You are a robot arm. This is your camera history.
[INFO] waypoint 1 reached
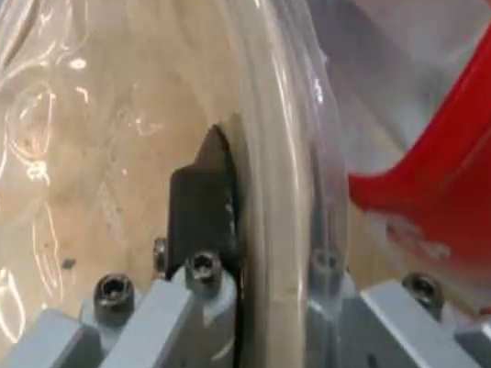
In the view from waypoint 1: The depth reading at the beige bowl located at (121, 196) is 194 mm.
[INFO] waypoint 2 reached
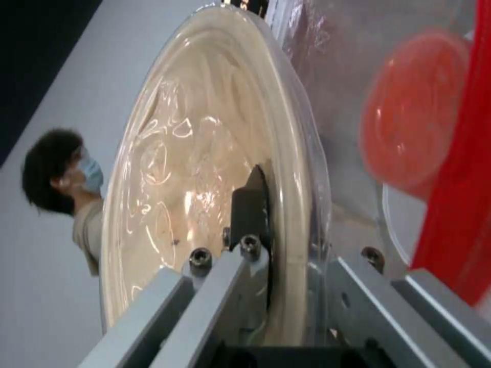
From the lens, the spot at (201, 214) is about 197 mm away.
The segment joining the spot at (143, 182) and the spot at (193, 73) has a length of 83 mm.
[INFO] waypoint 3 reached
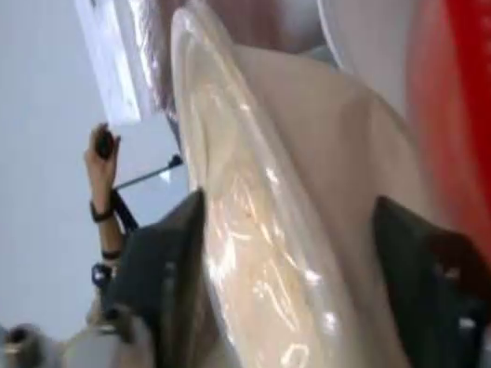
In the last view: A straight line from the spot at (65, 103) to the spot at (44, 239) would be 829 mm long.
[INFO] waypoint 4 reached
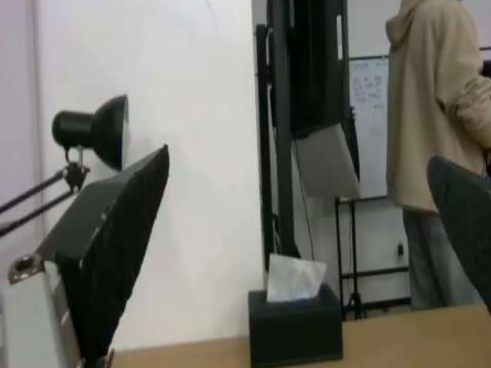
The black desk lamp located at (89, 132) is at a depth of 672 mm.
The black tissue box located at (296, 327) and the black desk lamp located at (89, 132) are 512 mm apart.
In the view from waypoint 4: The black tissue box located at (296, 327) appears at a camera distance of 705 mm.
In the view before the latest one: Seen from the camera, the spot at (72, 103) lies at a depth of 3586 mm.
